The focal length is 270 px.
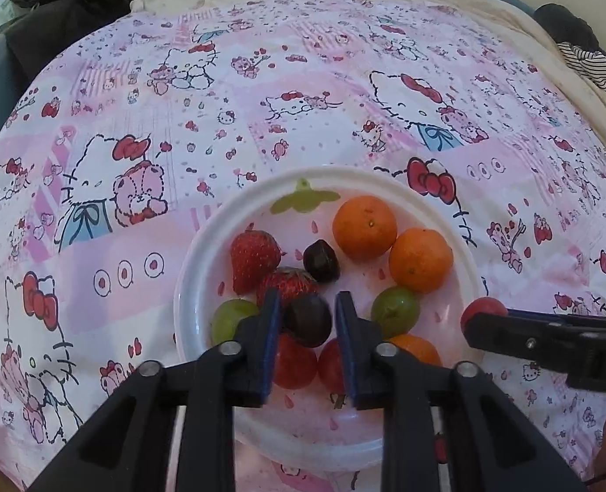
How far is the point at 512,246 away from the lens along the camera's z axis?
19.0cm

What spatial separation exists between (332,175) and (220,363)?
15.4cm

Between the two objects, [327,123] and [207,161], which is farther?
[327,123]

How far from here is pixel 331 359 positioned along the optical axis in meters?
0.137

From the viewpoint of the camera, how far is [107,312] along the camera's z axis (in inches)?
5.61

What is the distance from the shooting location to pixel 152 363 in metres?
0.068

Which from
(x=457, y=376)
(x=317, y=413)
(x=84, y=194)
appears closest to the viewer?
(x=457, y=376)

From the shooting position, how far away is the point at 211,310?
15.3cm

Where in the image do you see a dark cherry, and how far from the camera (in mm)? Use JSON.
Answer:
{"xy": [307, 320], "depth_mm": 112}

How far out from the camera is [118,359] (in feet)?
0.449

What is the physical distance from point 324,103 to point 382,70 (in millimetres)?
116

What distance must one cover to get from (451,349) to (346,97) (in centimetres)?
24.8

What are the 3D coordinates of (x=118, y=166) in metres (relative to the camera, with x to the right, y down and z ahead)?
(-0.160, -0.066, 0.186)

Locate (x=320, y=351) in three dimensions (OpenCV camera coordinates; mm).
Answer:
(10, 60, 146)

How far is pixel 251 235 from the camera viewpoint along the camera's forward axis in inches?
6.22

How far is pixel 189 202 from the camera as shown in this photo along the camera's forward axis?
174 mm

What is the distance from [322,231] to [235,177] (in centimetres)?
7.6

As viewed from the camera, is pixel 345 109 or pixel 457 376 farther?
pixel 345 109
